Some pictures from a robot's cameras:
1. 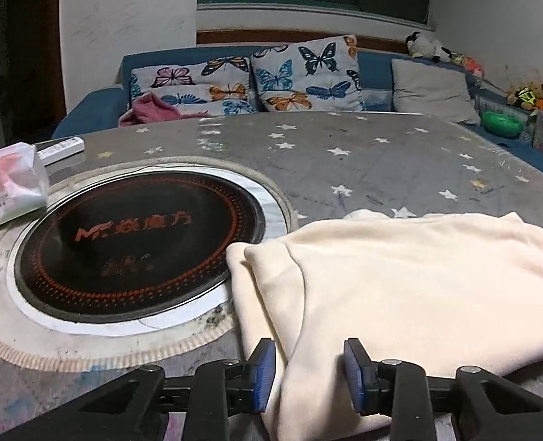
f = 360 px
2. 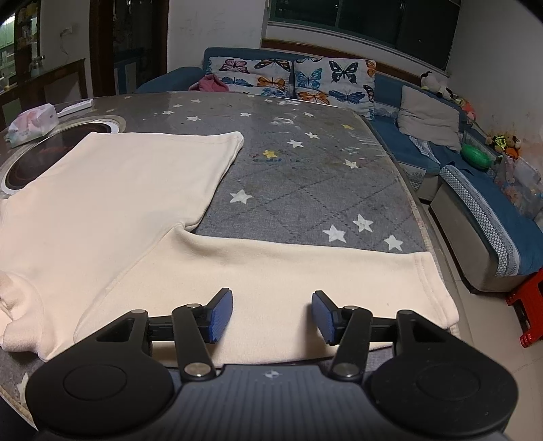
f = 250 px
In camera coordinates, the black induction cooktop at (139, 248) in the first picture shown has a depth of 0.282 m.
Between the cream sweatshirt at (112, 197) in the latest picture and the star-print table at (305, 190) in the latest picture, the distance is 0.212 m.
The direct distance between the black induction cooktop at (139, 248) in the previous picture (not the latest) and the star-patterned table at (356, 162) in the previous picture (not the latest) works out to 0.281 m.
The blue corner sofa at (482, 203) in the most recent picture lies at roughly 0.990 m from the camera.
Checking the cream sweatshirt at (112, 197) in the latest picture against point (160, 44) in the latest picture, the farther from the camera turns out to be point (160, 44) in the latest picture.
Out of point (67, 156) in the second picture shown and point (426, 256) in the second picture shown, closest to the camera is point (426, 256) in the second picture shown.
